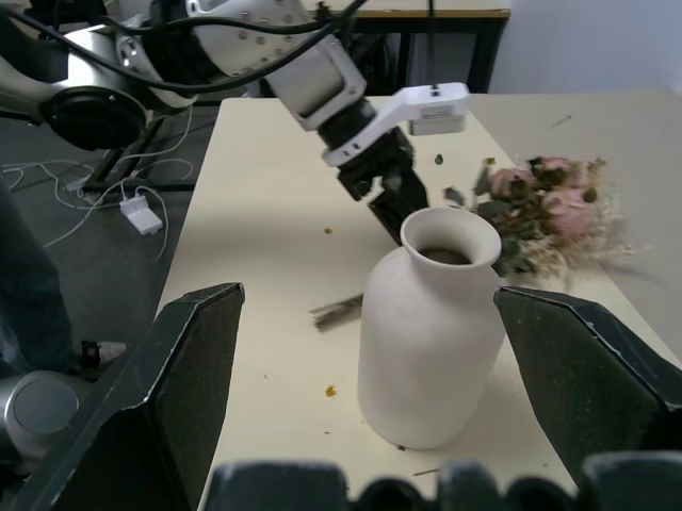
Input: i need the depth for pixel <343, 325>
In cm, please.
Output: approx. 33.6cm
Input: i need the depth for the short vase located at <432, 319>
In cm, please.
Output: approx. 20.1cm
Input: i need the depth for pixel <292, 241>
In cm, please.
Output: approx. 41.7cm
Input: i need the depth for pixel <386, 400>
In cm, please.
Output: approx. 24.3cm
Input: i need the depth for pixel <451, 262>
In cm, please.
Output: approx. 22.6cm
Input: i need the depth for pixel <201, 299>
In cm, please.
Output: approx. 8.1cm
